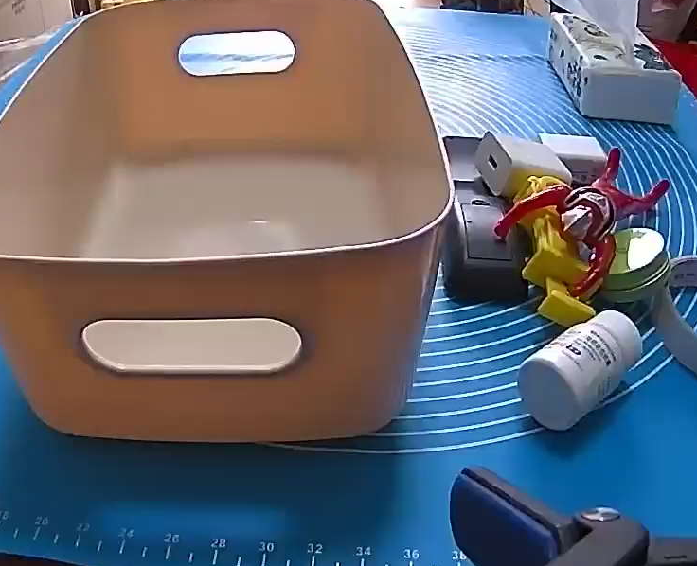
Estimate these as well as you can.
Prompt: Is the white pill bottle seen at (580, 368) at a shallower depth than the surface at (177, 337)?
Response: yes

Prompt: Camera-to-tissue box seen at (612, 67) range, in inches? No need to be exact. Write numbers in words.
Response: twenty-one inches

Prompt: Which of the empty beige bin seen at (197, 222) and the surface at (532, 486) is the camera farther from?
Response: the empty beige bin seen at (197, 222)

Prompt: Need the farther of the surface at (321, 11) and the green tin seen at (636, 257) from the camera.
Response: the surface at (321, 11)

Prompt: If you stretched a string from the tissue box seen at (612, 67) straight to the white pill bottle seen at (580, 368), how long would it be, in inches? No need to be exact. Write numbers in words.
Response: thirteen inches

